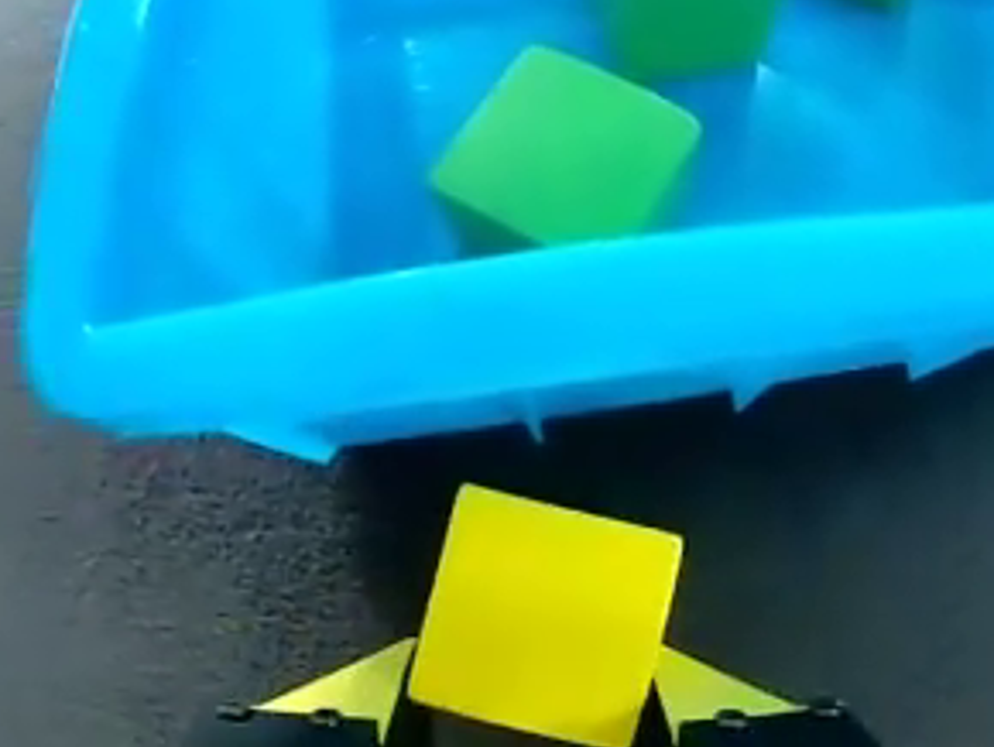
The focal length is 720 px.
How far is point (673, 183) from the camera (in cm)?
9.9
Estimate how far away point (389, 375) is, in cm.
5.7
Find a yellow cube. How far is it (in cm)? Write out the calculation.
Pixel: (550, 594)
Edges: (434, 593), (660, 647)
Size in pixels = √((660 - 434)² + (647 - 593)²) = 232 px
Actual size ≈ 3.0 cm
Distance from the camera = focal length · actual size / size in pixels = 720 · 3.0 / 232 = 9.3 cm
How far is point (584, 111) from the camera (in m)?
0.099
